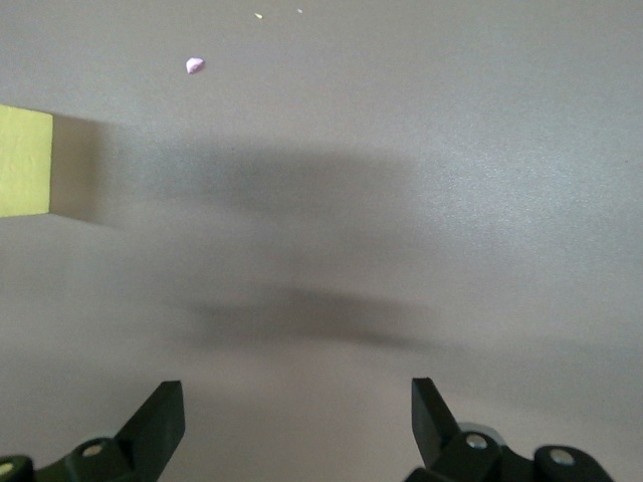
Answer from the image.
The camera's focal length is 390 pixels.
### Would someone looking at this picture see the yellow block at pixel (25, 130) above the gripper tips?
yes

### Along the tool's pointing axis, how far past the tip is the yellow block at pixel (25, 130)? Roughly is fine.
79 mm

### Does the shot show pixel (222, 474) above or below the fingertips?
below

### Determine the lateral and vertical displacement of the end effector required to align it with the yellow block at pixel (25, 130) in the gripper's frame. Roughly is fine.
165 mm left / 118 mm up

